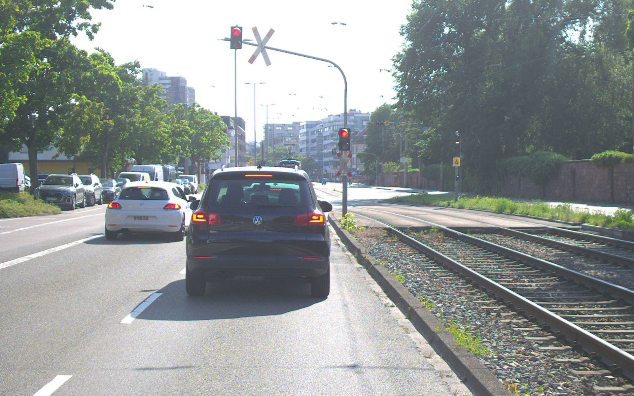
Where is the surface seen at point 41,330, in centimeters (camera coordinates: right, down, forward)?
(-262, 130, 1083)

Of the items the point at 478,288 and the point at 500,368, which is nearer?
the point at 500,368

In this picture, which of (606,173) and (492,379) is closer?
(492,379)

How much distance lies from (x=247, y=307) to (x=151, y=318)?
1558mm

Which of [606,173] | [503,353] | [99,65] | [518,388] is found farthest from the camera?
[99,65]

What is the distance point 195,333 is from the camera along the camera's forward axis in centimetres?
1084

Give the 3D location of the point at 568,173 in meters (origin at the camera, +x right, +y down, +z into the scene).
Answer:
(13.46, -1.07, 60.15)

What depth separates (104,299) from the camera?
13.6 meters

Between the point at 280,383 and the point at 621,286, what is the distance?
7.72 metres

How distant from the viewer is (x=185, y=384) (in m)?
8.26

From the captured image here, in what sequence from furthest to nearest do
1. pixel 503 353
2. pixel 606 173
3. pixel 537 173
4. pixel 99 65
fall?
1. pixel 537 173
2. pixel 99 65
3. pixel 606 173
4. pixel 503 353

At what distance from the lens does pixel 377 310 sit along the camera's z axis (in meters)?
13.1

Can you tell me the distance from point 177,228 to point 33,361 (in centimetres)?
1674

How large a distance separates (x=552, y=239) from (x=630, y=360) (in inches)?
680

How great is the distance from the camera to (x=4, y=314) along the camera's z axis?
470 inches

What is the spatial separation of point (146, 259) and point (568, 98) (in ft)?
187

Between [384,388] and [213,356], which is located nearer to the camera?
[384,388]

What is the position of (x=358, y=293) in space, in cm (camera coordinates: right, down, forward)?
(57, 131, 1489)

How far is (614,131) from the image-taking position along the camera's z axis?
78.6 meters

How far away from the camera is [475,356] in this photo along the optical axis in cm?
916

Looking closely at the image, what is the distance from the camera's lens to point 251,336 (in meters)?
10.7

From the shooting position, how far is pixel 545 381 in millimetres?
8609

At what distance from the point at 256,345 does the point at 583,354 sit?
9.52ft
